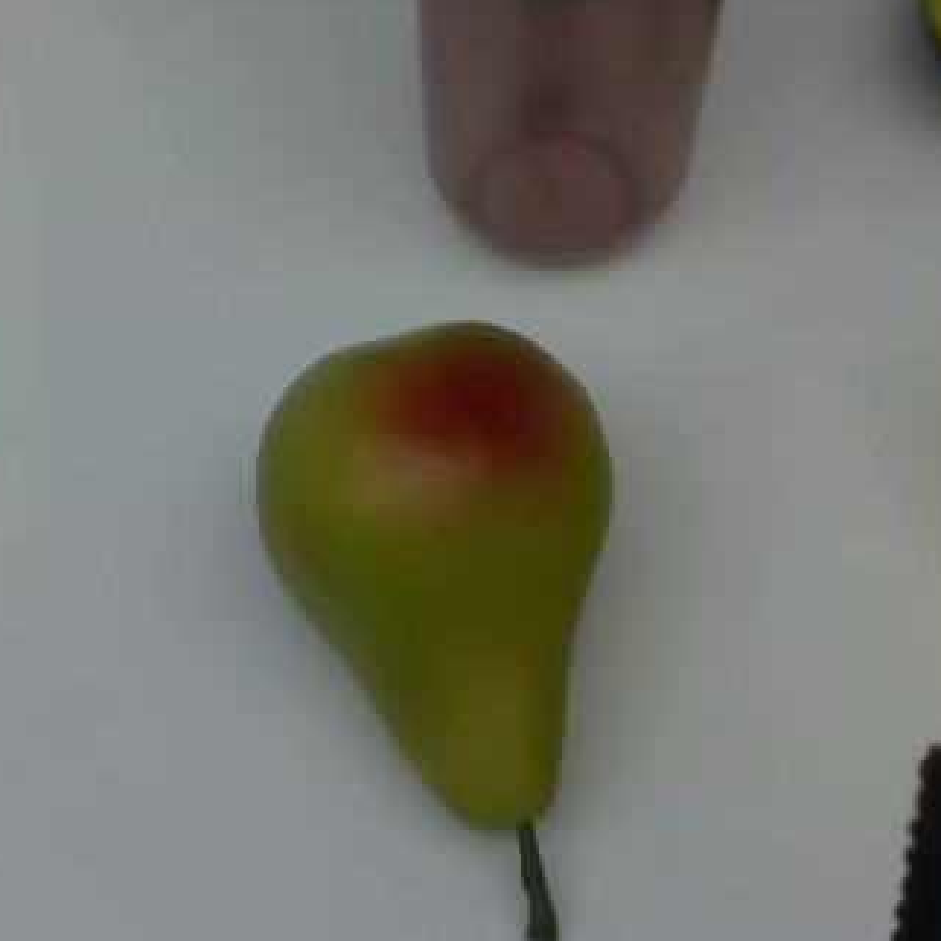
In which lateral direction, left or right, does the cup at (572, 16) sit relative to the gripper? right
How much up-down offset separates the cup at (572, 16) from the TCP's approach line in the tool frame? up 0.3 centimetres
sideways offset the pear at (435, 543) vs gripper right 2.3 centimetres
Still short of the cup at (572, 16) after the jaws advance 57 centimetres straight ahead? Return a boolean. false
